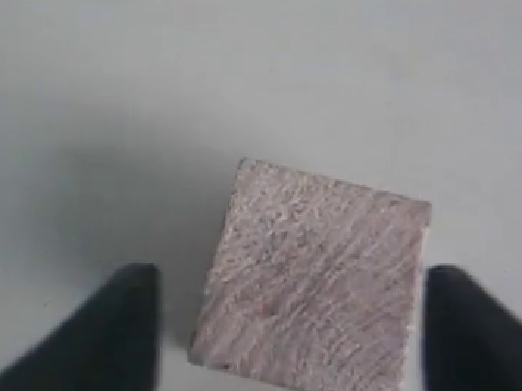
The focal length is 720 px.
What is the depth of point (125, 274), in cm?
11.1
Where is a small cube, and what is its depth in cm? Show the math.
Pixel: (312, 284)
Edges: (291, 387), (342, 183)
Apparent size = √((342 − 291)² + (387 − 183)²) = 210 px
Real size ≈ 4.6 cm
Distance = focal length × real size ÷ apparent size = 720 × 4.6 ÷ 210 = 15.8 cm
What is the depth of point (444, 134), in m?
0.230
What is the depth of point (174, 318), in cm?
21.0
